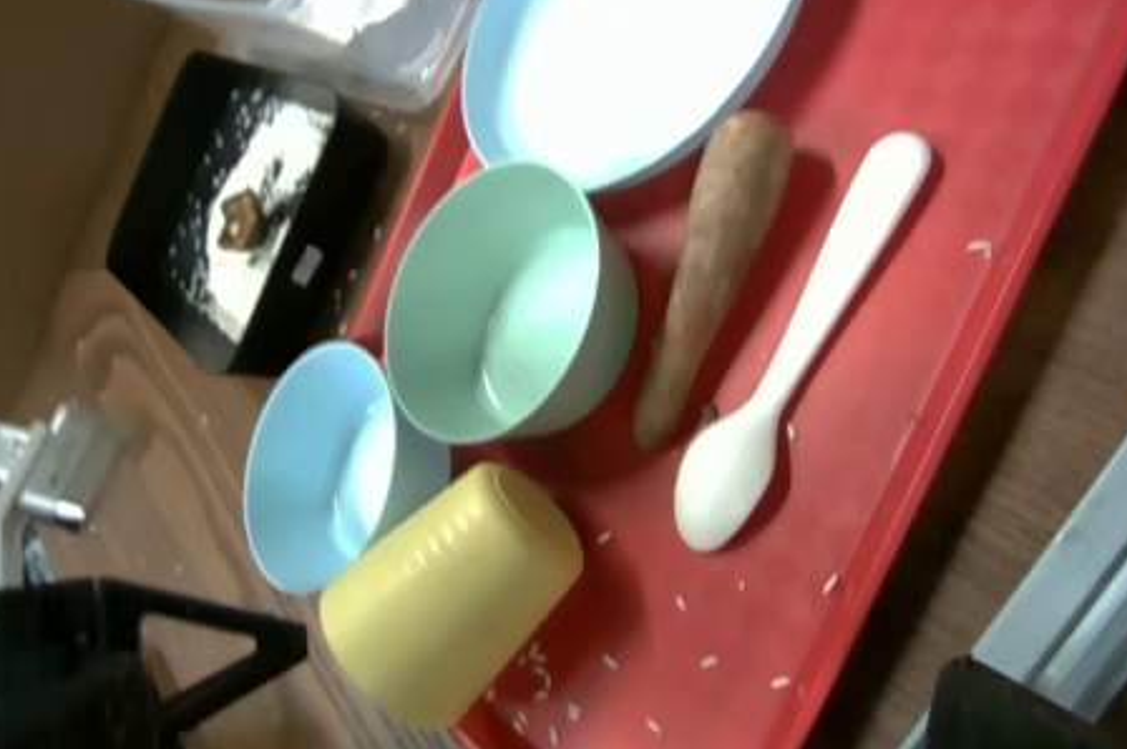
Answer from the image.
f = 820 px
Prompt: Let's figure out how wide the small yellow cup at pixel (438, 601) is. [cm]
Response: approx. 6.4 centimetres

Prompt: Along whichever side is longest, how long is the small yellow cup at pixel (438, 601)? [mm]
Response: approx. 97 millimetres

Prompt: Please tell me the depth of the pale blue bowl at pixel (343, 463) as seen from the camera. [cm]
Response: approx. 44.0 centimetres

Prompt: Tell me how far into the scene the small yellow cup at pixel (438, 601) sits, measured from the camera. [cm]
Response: approx. 29.0 centimetres

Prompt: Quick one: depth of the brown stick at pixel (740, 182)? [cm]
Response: approx. 28.3 centimetres

